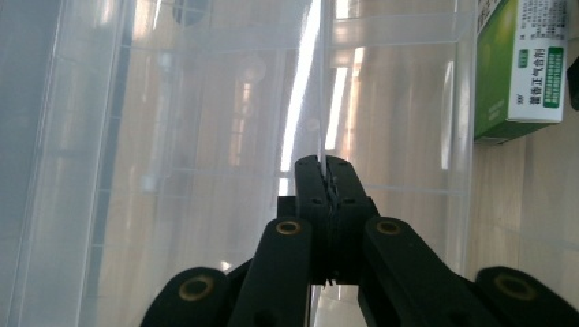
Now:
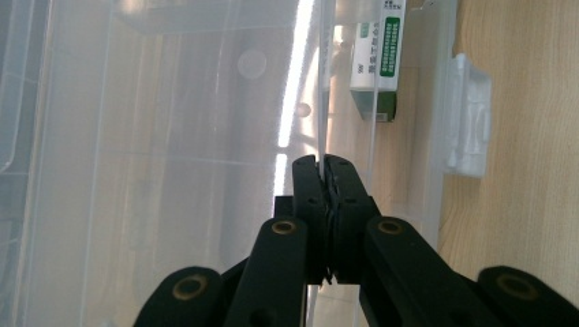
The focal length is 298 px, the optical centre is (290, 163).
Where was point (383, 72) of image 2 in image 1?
[546, 104]
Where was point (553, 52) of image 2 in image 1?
out of view
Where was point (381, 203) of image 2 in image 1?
[491, 226]
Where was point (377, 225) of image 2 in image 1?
on the gripper
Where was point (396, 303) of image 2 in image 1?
on the gripper
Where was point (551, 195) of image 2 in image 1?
out of view
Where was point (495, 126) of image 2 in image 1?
out of view
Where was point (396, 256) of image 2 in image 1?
on the gripper
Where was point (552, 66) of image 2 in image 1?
out of view
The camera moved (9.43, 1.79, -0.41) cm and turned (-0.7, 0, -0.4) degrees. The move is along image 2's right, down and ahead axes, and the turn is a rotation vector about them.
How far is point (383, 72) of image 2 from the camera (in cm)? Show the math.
Same point in image 1: (546, 104)
Lens distortion: small
With the camera's turn undone = (546, 104) rotated by (0.7, 0, 0.4) degrees = (547, 102)
Shift in x = 547 - 383 = 164 px
Pixels from centre = 547 - 290 = 257 px
Depth = (focal length * move right - pixels from centre * move ahead) / shift = (298 * 9.43 - 257 * (-0.41)) / 164 = (2810.14 - (-105.37)) / 164 = 2915.51 / 164 = 17.8 cm
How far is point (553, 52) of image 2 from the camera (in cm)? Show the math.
Same point in image 1: out of view, so can't triangulate
Estimated depth: about 22.9 cm
